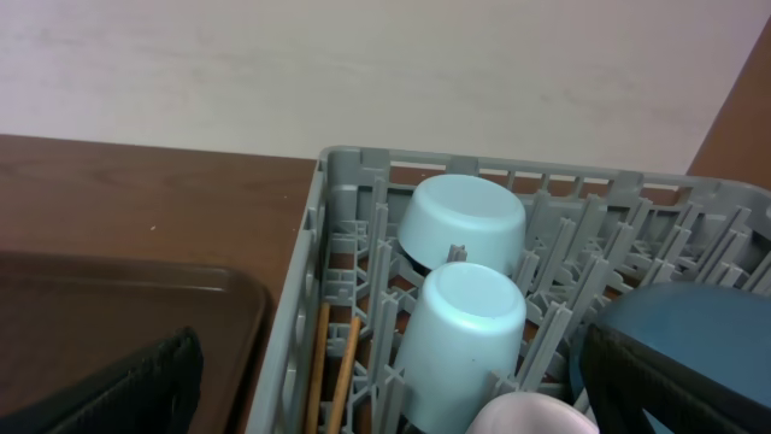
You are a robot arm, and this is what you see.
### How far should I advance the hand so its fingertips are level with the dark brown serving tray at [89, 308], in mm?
About 175 millimeters.

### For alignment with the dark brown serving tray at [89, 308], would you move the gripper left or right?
Left.

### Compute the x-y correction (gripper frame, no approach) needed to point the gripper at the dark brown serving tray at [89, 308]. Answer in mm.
233 millimeters left and 123 millimeters down.

